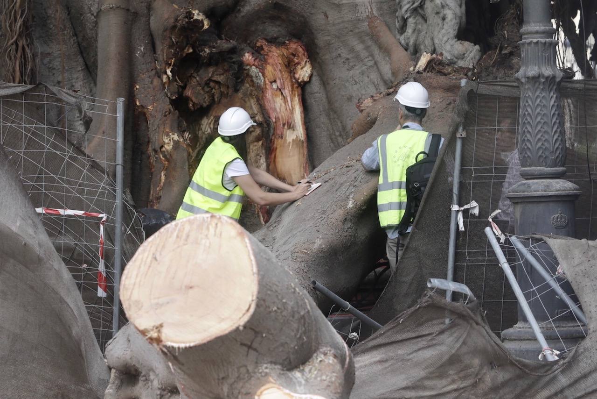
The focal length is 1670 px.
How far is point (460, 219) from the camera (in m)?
12.08
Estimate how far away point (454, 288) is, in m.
9.06
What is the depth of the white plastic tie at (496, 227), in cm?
1143.0
